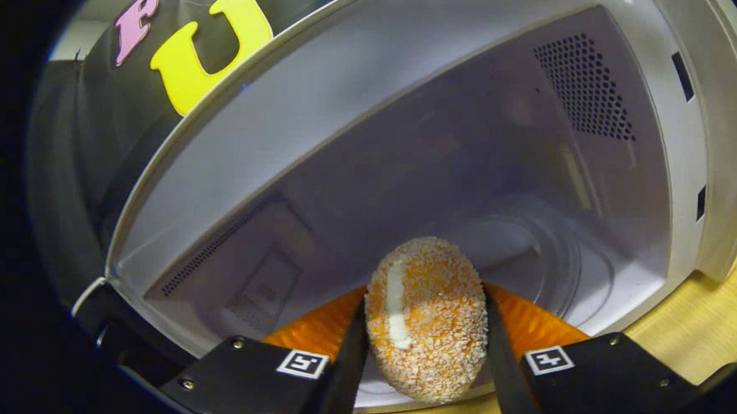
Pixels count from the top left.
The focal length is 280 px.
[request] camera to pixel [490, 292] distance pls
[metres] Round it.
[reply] 0.13 metres
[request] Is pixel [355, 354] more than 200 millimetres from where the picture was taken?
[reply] No
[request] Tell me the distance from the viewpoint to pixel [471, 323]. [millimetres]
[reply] 102 millimetres
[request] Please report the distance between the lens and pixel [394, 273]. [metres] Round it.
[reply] 0.12 metres
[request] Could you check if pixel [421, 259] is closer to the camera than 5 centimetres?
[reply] No
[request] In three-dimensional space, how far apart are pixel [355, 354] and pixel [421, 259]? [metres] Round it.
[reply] 0.06 metres
